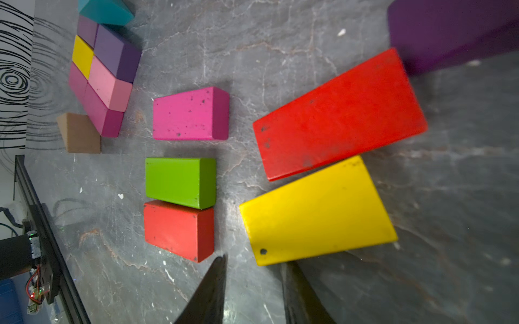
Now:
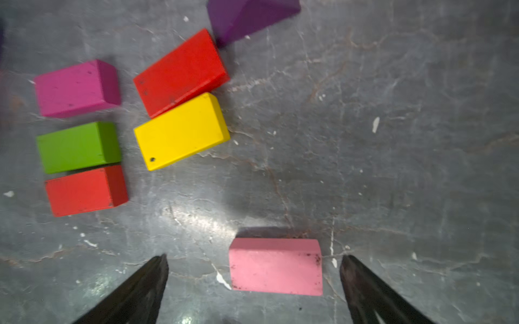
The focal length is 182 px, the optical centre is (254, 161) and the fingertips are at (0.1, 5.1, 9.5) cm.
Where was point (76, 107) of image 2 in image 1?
[183, 137]
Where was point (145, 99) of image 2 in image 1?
[264, 153]
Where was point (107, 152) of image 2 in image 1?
[203, 196]
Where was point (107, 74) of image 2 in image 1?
[220, 104]
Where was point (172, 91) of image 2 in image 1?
[310, 149]
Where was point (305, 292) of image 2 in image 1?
out of view
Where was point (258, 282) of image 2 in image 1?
out of view
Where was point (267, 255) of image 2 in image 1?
out of view
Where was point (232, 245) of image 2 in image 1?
out of view
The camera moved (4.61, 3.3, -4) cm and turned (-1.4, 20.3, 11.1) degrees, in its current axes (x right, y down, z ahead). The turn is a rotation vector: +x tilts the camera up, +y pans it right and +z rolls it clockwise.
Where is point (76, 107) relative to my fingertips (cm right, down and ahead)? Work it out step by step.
Same point in image 1: (183, 137)
Lens distortion: small
Corrected for the turn = (183, 137) rotated by (1.4, -20.3, -11.1) degrees = (87, 151)
Parallax in y = 151 - 107 = 44 px
Pixels from centre = 151 - 161 = -10 px
Depth = (focal length * move down - pixels from centre * move ahead) / parallax = (182 * 3.3 - (-10) * (-4)) / 44 = (600.6 - 40) / 44 = 560.6 / 44 = 12.7 cm
Right of the camera: about -12.5 cm
Down from the camera: about -3.6 cm
Offset = (right, down, depth) - fingertips = (-12.5, -3.6, 12.7) - (0.1, 5.1, 9.5) = (-12.6, -8.7, 3.2) cm
Would the fingertips close on that exact spot? no
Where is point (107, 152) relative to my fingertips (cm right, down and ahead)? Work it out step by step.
Same point in image 1: (203, 196)
Lens distortion: small
Corrected for the turn = (203, 196) rotated by (1.4, -20.3, -11.1) degrees = (133, 215)
Parallax in y = 215 - 152 = 63 px
Pixels from centre = 215 - 161 = 54 px
Depth = (focal length * move down - pixels from centre * move ahead) / parallax = (182 * 3.3 - 54 * (-4)) / 63 = (600.6 - (-216)) / 63 = 816.6 / 63 = 13.0 cm
Right of the camera = (x - centre x) * depth / focal length = (107 - 254) * 13.0 / 182 = -10.5 cm
Down from the camera = (y - centre y) * depth / focal length = (152 - 161) * 13.0 / 182 = -0.6 cm
Offset = (right, down, depth) - fingertips = (-10.5, -0.6, 13.0) - (0.1, 5.1, 9.5) = (-10.6, -5.7, 3.5) cm
Would the fingertips close on that exact spot? no
